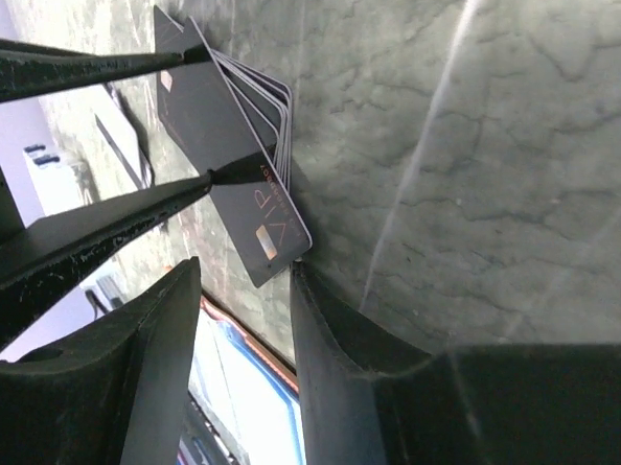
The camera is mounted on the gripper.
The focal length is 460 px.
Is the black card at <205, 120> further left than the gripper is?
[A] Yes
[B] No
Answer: A
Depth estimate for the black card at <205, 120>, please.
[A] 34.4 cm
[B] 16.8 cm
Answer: B
